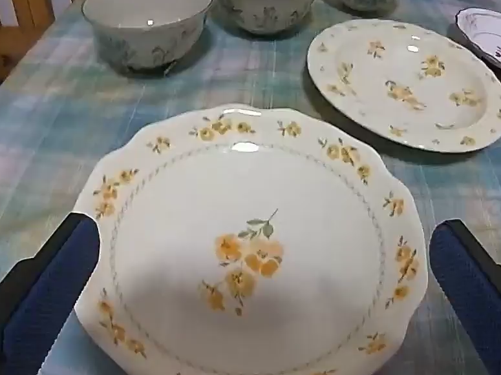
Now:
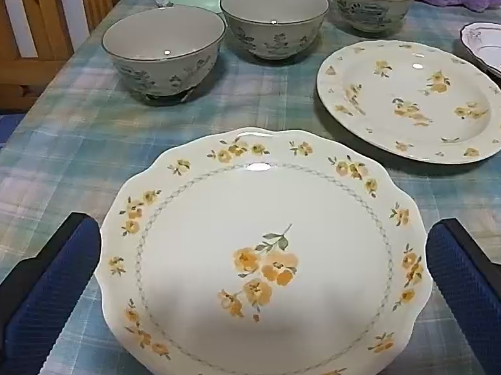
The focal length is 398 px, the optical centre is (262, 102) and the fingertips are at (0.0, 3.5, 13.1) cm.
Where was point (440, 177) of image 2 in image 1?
[435, 165]
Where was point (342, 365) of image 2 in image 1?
[331, 366]
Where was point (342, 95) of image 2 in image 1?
[333, 74]
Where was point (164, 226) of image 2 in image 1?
[140, 208]
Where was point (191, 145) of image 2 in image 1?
[172, 121]
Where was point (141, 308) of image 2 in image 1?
[115, 299]
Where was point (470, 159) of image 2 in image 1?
[467, 148]
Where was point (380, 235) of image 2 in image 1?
[372, 226]
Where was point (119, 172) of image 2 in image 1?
[97, 148]
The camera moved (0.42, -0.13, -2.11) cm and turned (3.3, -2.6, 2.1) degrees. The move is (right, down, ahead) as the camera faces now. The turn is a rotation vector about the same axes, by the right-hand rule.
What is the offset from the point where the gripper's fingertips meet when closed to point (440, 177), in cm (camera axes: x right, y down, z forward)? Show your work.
Match in image 1: (435, 165)
Lens distortion: too large to triangulate
Depth ≈ 32.5 cm
Right of the camera ≈ 15.8 cm
Down from the camera ≈ 6.7 cm
From the fingertips = (right, down, depth) − fingertips = (15.8, 6.7, 32.5) − (0.0, 3.5, 13.1) = (15.8, 3.2, 19.4) cm
Would the fingertips close on that exact spot? no
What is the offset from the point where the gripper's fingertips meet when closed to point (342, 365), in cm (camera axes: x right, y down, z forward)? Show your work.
Match in image 1: (331, 366)
Lens distortion: too large to triangulate
Depth ≈ 17.9 cm
Right of the camera ≈ 4.3 cm
Down from the camera ≈ 14.4 cm
From the fingertips = (right, down, depth) − fingertips = (4.3, 14.4, 17.9) − (0.0, 3.5, 13.1) = (4.3, 10.9, 4.8) cm
Would the fingertips close on that exact spot? no
